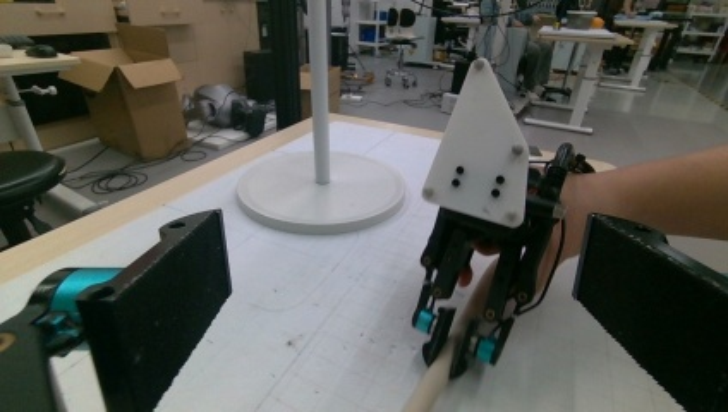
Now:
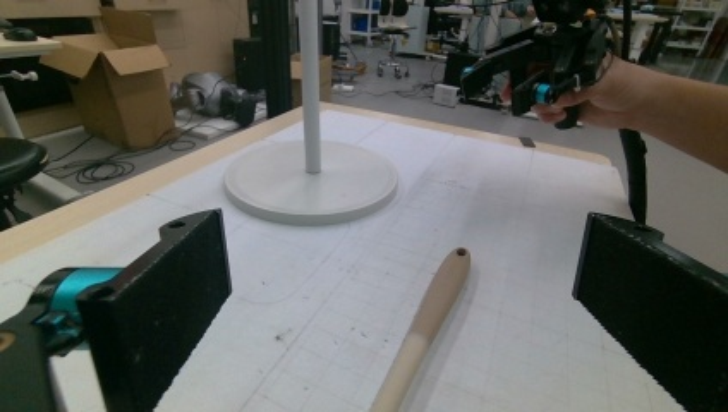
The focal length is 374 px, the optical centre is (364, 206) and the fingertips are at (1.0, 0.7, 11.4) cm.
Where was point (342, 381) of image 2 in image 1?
[352, 386]
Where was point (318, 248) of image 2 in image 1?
[328, 256]
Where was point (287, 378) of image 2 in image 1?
[299, 382]
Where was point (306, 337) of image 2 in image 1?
[316, 342]
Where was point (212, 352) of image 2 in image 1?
[226, 357]
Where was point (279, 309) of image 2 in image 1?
[290, 316]
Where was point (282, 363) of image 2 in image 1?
[293, 367]
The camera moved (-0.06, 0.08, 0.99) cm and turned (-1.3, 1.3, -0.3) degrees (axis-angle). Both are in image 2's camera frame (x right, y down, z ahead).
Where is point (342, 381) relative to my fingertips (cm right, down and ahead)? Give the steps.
Match in image 1: (352, 386)
Lens distortion: small
Corrected for the turn = (352, 386) rotated by (1.3, -1.3, 0.3) degrees = (343, 376)
Parallax in y = 376 - 381 = -5 px, too small to triangulate
Depth ~ 23.2 cm
Right of the camera = (x - centre x) * depth / focal length = (342 - 364) * 23.2 / 374 = -1.4 cm
Down from the camera = (y - centre y) * depth / focal length = (381 - 206) * 23.2 / 374 = 10.9 cm
Offset = (right, down, depth) - fingertips = (-1.4, 10.9, 23.2) - (1.0, 0.7, 11.4) = (-2.4, 10.2, 11.8) cm
Between the fingers? no
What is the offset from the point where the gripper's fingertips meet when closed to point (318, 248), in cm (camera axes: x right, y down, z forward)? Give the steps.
Match in image 1: (328, 256)
Lens distortion: small
Corrected for the turn = (328, 256) rotated by (1.3, -1.3, 0.3) degrees = (319, 247)
Parallax in x = 319 - 318 = 1 px, too small to triangulate
Depth ~ 34.7 cm
Right of the camera = (x - centre x) * depth / focal length = (318 - 364) * 34.7 / 374 = -4.3 cm
Down from the camera = (y - centre y) * depth / focal length = (248 - 206) * 34.7 / 374 = 3.9 cm
Offset = (right, down, depth) - fingertips = (-4.3, 3.9, 34.7) - (1.0, 0.7, 11.4) = (-5.3, 3.2, 23.3) cm
Between the fingers? no
